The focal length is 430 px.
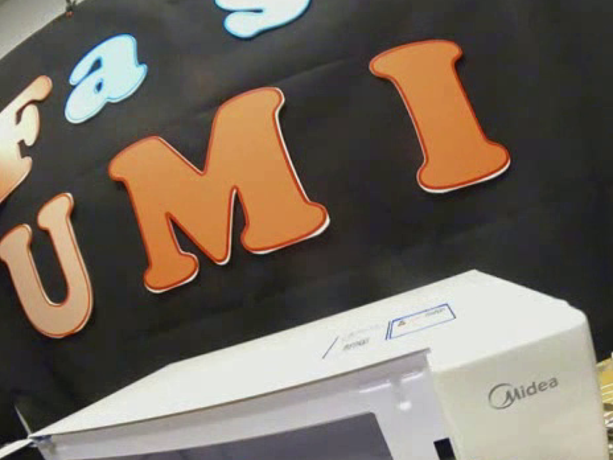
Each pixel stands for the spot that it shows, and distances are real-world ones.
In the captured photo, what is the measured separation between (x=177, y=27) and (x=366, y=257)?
24.15 inches

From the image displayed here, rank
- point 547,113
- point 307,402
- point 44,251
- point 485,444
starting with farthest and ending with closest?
point 44,251, point 547,113, point 307,402, point 485,444

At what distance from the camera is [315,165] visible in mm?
613

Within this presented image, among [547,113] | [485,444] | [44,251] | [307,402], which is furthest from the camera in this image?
[44,251]

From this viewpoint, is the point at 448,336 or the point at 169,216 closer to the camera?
the point at 448,336

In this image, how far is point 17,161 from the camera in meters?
0.755

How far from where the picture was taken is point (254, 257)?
621 millimetres

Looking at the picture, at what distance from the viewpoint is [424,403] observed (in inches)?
7.15

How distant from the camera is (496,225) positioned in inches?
21.78

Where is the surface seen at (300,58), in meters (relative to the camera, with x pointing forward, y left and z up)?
(0.637, 0.016, 0.319)

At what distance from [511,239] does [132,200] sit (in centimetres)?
60.3

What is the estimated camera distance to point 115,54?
2.386 ft

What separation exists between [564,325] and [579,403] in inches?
1.69

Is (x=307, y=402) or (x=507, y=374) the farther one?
(x=307, y=402)

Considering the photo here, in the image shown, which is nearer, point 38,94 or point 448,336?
point 448,336

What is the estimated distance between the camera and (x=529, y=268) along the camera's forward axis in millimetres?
537

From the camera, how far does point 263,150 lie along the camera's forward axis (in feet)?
2.065

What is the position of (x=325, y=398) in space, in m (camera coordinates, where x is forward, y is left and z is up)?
(0.192, -0.008, -0.094)

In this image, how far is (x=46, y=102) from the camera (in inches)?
29.79

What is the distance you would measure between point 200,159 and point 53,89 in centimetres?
47.2

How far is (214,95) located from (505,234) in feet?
1.699

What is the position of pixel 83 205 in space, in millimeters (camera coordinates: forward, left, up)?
(698, 410, 64)

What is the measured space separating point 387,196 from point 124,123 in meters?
0.489
